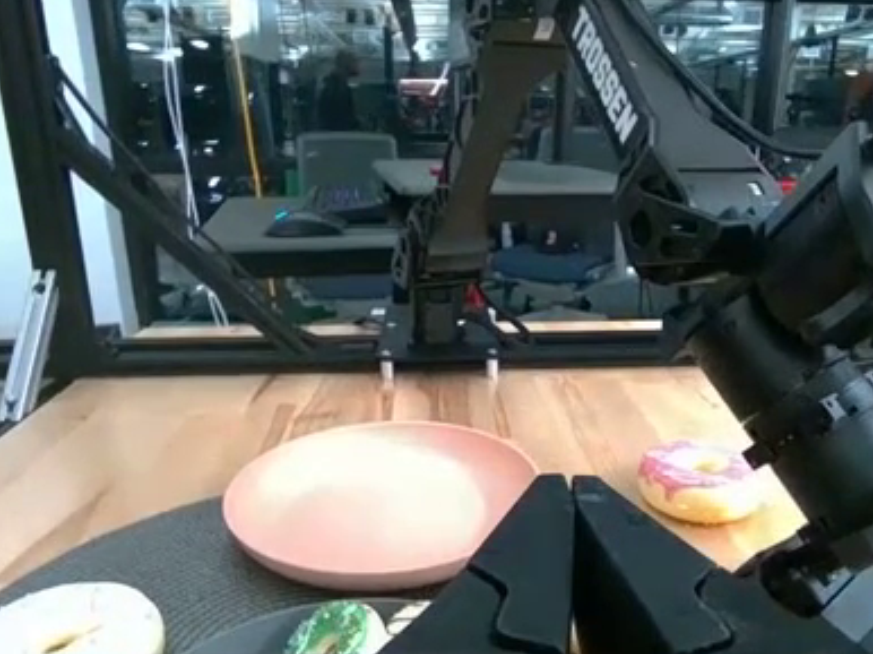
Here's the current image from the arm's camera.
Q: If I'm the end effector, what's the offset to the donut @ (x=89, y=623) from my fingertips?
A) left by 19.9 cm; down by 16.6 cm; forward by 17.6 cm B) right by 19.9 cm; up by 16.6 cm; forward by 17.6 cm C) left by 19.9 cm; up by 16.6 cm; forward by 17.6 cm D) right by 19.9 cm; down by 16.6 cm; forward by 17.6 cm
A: A
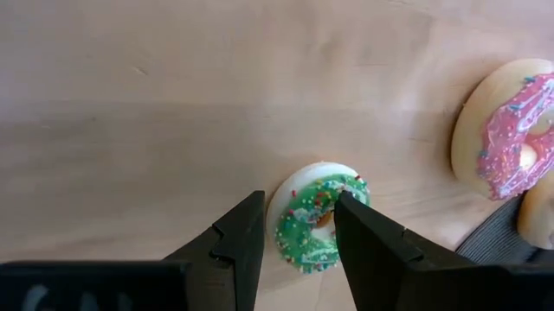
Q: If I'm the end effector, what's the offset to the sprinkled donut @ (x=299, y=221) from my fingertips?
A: Left by 0.2 cm; down by 0.8 cm; forward by 0.2 cm.
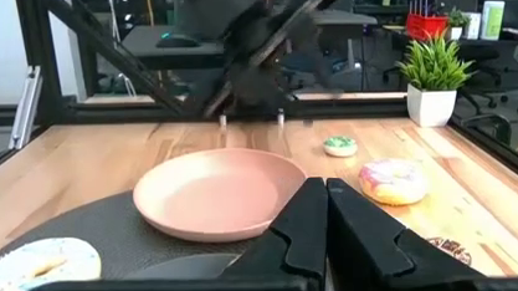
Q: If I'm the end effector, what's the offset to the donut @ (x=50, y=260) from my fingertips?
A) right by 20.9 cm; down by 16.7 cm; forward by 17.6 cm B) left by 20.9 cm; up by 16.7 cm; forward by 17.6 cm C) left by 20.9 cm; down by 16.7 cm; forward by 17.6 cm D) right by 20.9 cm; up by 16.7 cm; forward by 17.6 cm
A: C
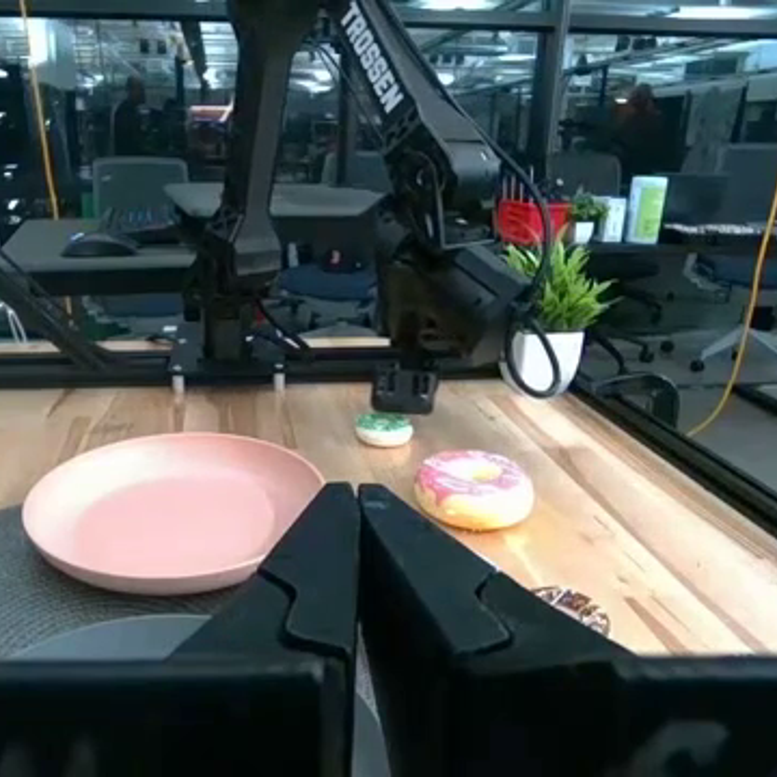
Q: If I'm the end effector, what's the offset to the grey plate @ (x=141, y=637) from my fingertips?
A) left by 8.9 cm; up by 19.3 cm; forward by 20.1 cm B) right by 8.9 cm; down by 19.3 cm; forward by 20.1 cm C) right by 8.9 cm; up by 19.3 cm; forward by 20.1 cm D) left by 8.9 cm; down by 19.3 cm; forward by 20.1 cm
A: D
